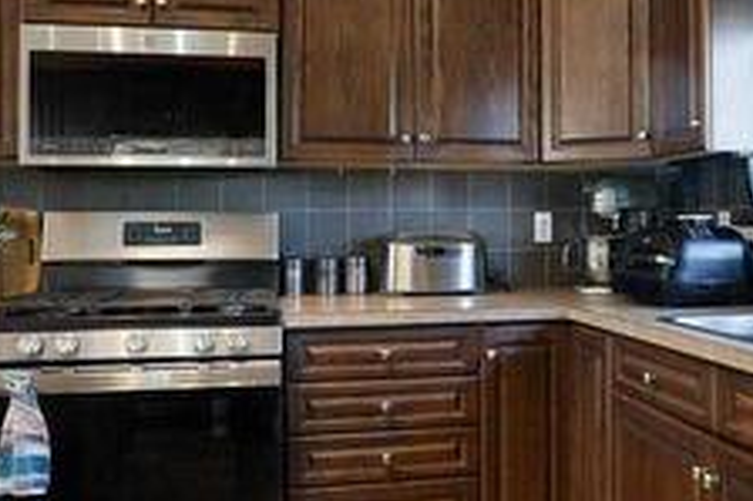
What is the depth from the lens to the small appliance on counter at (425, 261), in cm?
278.7
